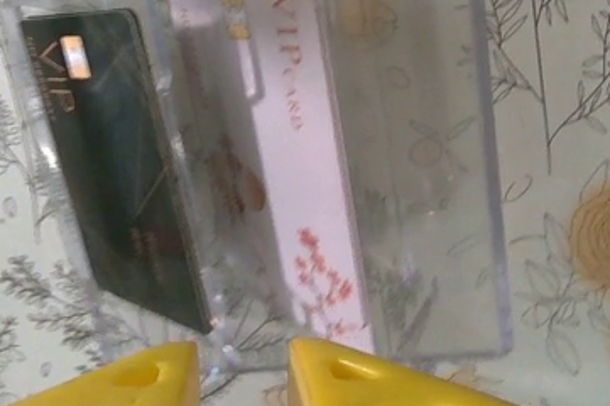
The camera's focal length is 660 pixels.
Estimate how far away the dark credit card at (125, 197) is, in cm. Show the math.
Actual size: about 8.5 cm
Edge pixels: (76, 12), (156, 313)
Size in the image = sqrt((156 - 76)^2 + (313 - 12)^2) = 311 px
Depth = focal length * actual size / size in the image = 660 * 8.5 / 311 = 18.0 cm
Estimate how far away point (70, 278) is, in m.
0.217
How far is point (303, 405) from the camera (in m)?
0.072
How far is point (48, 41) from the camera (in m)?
0.175
